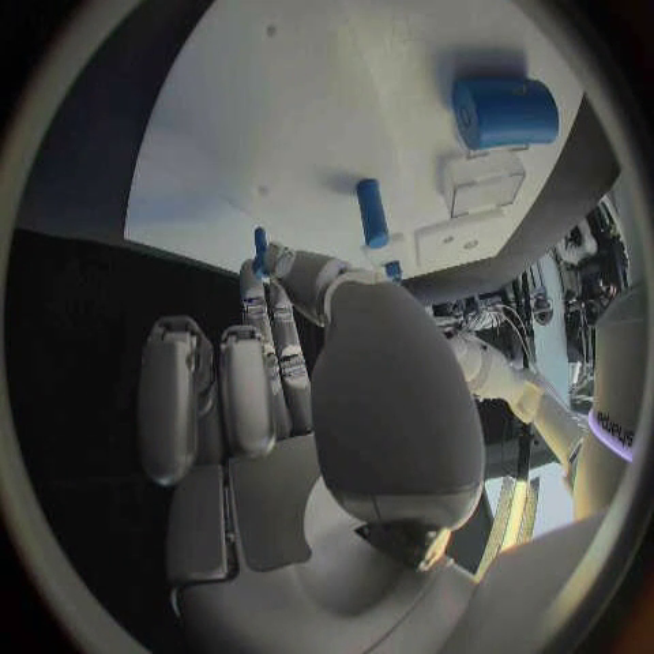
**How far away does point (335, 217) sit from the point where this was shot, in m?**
0.162 meters.

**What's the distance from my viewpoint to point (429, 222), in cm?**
17.3 centimeters.

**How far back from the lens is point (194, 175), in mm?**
87 millimeters.

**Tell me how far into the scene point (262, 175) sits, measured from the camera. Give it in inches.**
4.1 inches.

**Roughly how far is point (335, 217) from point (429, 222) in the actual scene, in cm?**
10.8 centimeters.

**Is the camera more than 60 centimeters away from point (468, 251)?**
No.

